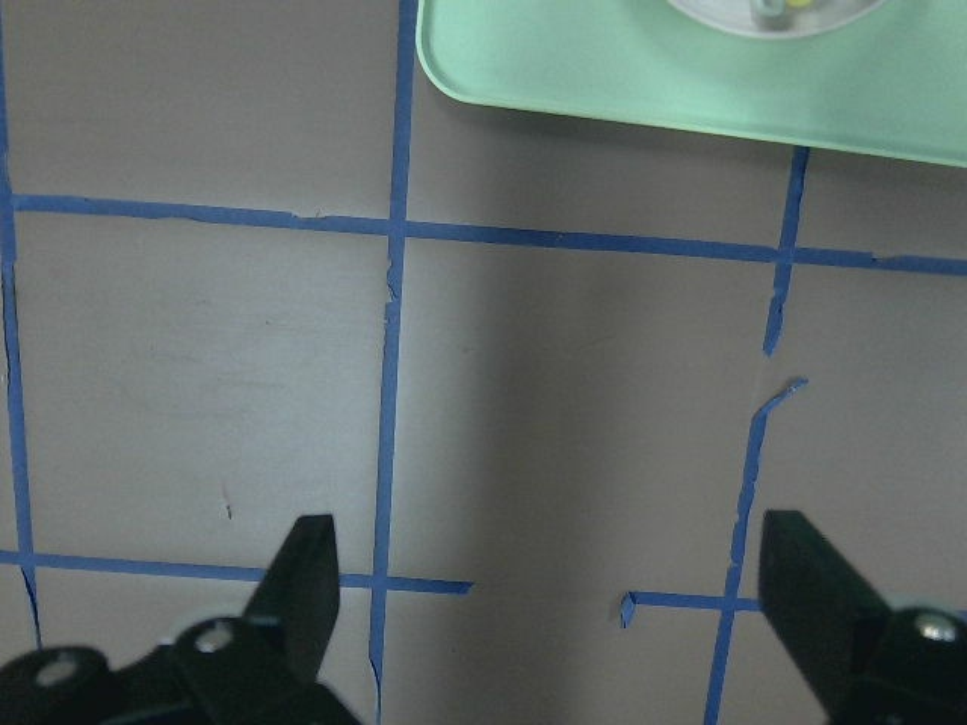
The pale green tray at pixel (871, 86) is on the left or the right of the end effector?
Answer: right
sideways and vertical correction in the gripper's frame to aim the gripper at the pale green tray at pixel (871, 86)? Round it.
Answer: right 20 cm; up 14 cm
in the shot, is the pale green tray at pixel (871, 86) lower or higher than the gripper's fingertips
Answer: higher
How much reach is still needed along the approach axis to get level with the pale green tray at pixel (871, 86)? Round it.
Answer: 29 cm
